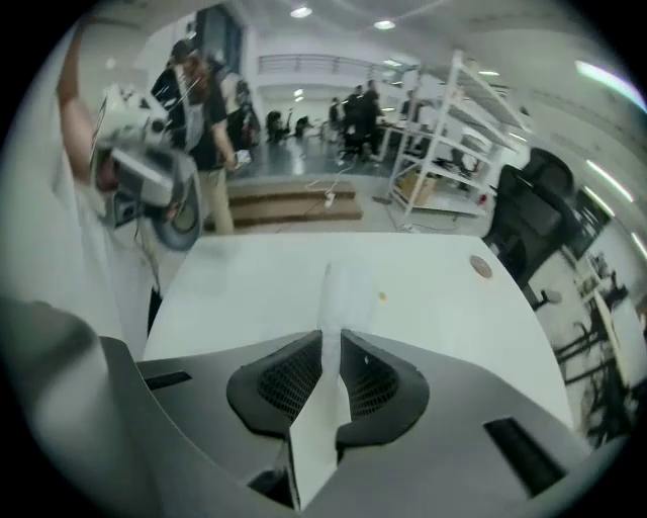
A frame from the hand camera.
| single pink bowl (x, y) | can't see any single pink bowl |
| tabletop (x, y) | (253, 283) |
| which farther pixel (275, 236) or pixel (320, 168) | pixel (320, 168) |
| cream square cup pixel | not in view |
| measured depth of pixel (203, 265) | 7 inches |
